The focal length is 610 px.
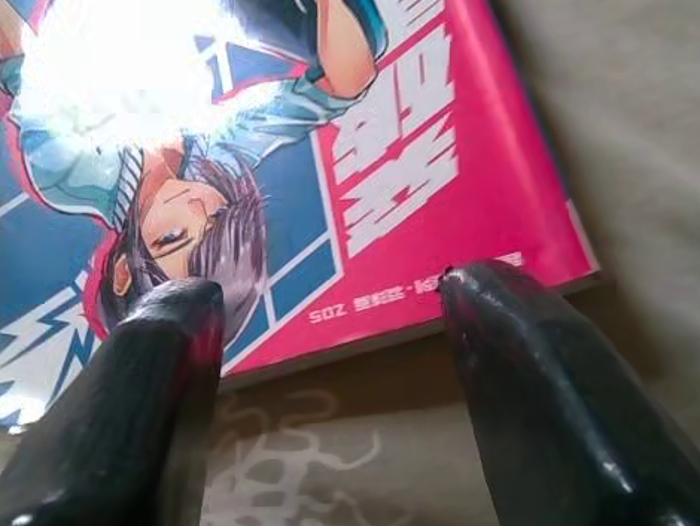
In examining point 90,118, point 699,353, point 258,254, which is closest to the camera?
point 699,353

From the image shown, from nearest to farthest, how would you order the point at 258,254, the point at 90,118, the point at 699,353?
the point at 699,353 < the point at 258,254 < the point at 90,118

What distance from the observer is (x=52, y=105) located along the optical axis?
7.05 inches

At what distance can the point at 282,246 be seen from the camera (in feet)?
0.48

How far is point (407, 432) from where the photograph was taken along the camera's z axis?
13.8 cm

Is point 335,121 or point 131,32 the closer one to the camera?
point 335,121

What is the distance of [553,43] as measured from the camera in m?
0.15

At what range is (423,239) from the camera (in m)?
0.14

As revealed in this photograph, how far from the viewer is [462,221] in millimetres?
134

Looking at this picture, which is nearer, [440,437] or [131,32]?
[440,437]

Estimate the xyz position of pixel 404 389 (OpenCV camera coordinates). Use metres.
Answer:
(0.012, 0.030, 0.140)

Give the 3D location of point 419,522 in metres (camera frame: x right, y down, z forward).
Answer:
(0.015, 0.059, 0.136)

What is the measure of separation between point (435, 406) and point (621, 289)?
0.159 ft

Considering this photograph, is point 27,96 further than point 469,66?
Yes

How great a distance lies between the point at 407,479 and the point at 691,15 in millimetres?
127

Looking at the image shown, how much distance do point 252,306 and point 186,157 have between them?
48mm

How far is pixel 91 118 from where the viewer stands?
17.3 cm

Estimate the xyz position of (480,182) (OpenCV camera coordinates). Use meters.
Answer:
(0.029, -0.018, 0.135)

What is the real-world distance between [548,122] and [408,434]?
0.270 ft

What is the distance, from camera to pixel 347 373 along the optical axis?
144 millimetres

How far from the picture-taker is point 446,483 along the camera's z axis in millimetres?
135

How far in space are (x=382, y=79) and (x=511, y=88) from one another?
0.03 metres

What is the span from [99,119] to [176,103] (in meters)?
0.03
